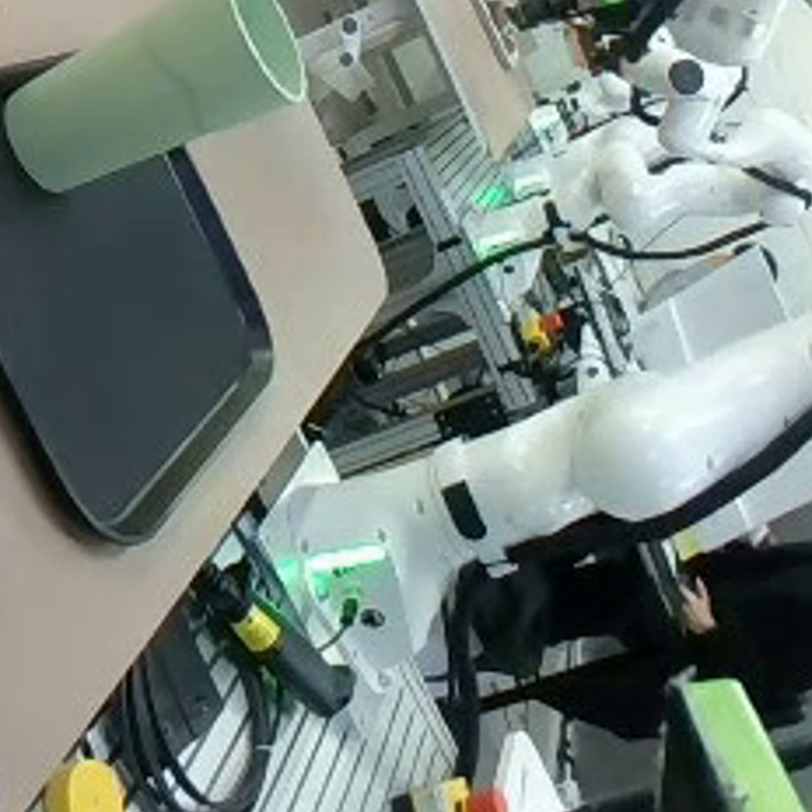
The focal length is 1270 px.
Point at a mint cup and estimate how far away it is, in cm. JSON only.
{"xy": [211, 61], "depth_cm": 64.6}
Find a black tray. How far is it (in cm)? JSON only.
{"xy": [110, 306], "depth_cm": 74.2}
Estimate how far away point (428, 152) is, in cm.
288.7
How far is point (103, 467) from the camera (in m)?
0.667
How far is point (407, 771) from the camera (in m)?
1.203
